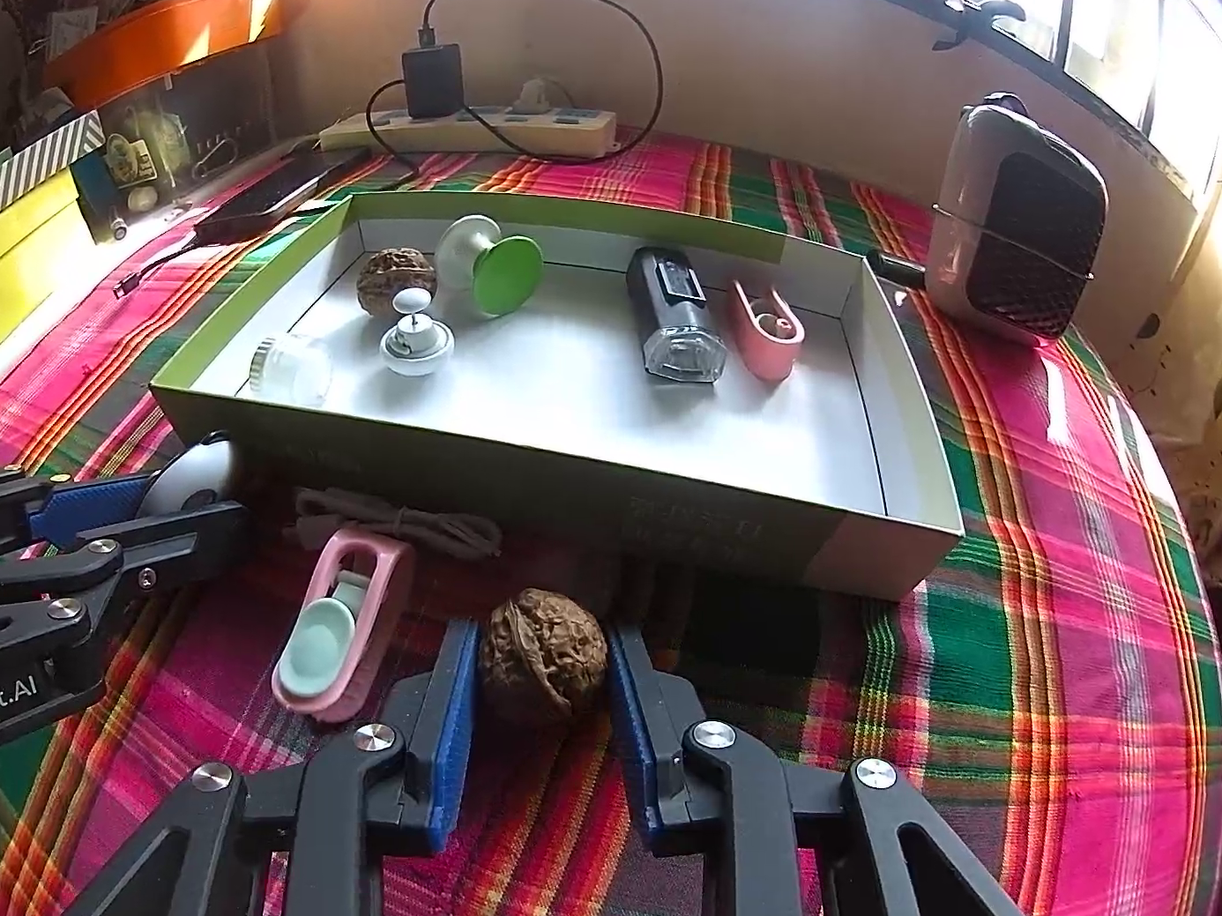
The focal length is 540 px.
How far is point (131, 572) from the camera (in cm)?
9.4
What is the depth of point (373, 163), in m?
0.369
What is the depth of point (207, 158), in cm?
39.8
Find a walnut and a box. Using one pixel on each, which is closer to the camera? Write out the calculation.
Walnut: at (541, 647), depth ≈ 10.4 cm
Box: at (815, 480), depth ≈ 15.7 cm
Depths: 10.4 < 15.7
Closer: walnut
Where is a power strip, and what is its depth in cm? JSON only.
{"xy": [562, 130], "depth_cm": 33.8}
